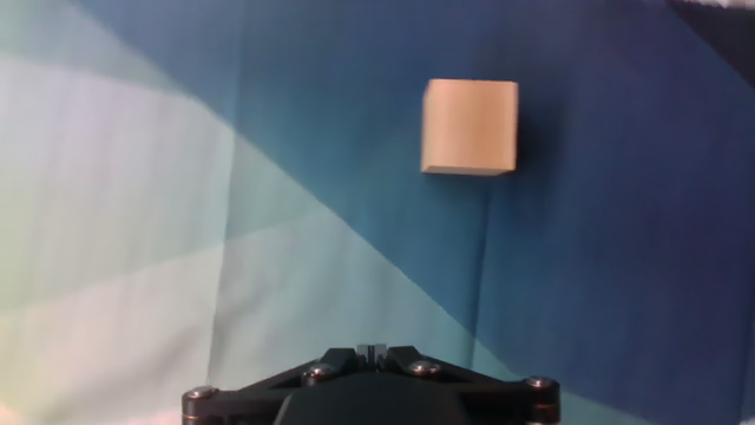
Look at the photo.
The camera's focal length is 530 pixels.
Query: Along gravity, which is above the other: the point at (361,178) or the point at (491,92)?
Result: the point at (491,92)
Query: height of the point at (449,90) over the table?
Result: approx. 5.8 cm
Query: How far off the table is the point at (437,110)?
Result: approx. 5.8 cm
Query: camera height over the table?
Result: approx. 43.0 cm
